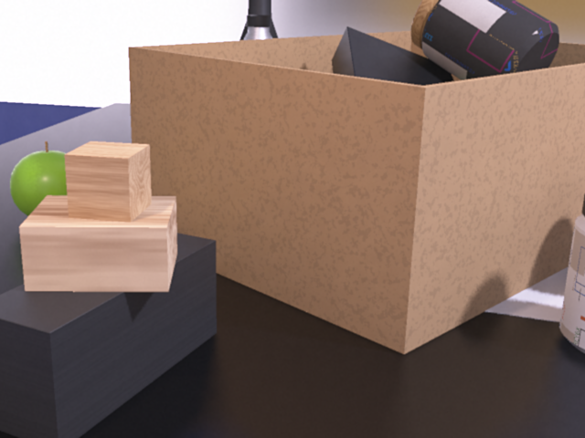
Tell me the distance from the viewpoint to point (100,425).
About 399mm.

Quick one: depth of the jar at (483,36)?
678mm, roughly.

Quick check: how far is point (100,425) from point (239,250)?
Best guess: 210mm.

